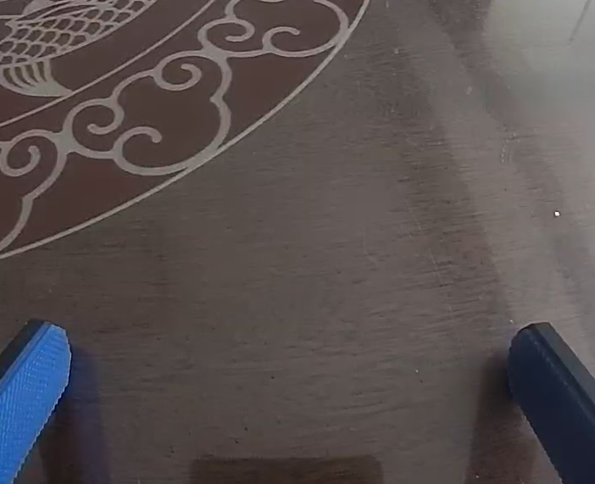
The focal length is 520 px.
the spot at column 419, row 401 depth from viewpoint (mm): 119
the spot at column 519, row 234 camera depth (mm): 140
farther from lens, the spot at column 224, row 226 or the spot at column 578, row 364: spot at column 224, row 226
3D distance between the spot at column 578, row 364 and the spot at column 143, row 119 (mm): 139
